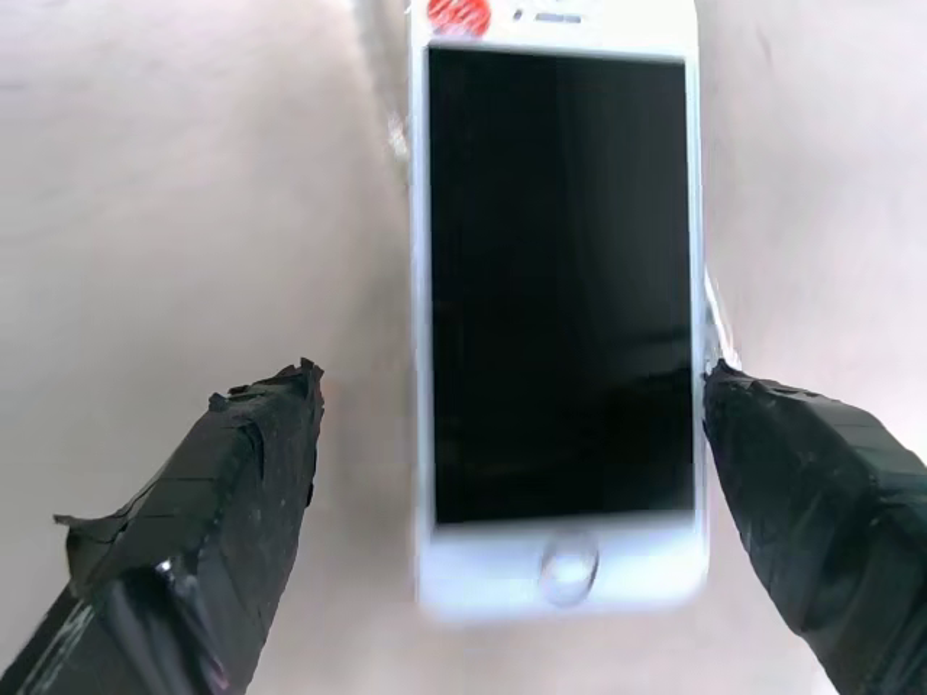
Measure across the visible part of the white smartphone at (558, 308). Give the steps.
True span: about 5.1 cm
Edge pixels: (413, 310), (705, 306)
Apparent span = sqrt((705 - 413)^2 + (310 - 306)^2) = 292 px
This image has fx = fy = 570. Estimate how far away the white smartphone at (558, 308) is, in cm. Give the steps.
Depth = focal length * true span / apparent span = 570 * 5.1 / 292 = 10.0 cm
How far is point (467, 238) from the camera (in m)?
0.09
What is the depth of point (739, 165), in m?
0.12
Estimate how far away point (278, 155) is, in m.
0.11
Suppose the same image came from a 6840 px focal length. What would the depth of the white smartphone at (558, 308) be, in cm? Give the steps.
Depth = focal length * true span / apparent span = 6840 * 5.1 / 292 = 119.5 cm
